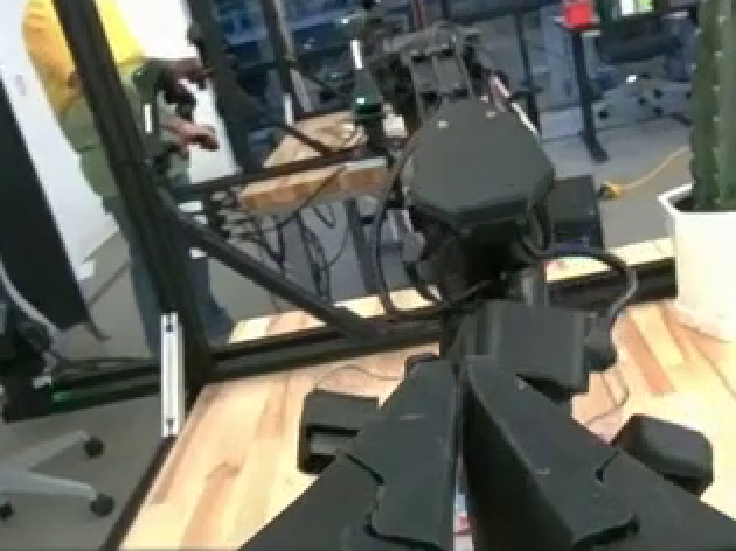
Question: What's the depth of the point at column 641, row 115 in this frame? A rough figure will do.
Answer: 4995 millimetres

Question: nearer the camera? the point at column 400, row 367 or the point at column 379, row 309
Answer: the point at column 400, row 367

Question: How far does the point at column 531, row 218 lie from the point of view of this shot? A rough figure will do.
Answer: 353 millimetres

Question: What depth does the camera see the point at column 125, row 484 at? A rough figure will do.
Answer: 2370 millimetres

